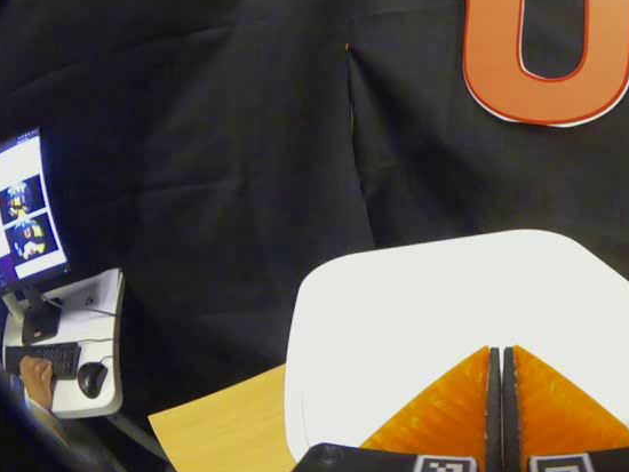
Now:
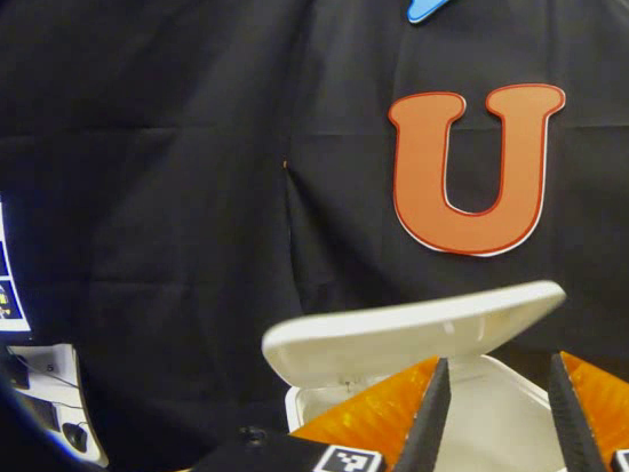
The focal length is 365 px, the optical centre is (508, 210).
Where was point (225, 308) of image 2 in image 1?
[281, 201]
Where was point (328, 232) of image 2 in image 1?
[393, 113]
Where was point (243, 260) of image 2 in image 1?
[301, 149]
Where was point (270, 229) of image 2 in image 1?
[331, 115]
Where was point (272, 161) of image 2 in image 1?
[333, 47]
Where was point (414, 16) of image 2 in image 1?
out of view
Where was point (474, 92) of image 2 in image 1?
out of view
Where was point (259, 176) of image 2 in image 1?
[318, 63]
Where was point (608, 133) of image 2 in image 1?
out of view
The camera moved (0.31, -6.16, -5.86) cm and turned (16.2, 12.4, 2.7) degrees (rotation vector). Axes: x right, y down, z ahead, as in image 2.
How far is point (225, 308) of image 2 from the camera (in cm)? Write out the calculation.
Same point in image 1: (281, 201)
Lens distortion: too large to triangulate
Estimated depth ≈ 57.0 cm
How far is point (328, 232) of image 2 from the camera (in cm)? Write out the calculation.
Same point in image 1: (393, 113)
Lens distortion: too large to triangulate
Estimated depth ≈ 64.6 cm
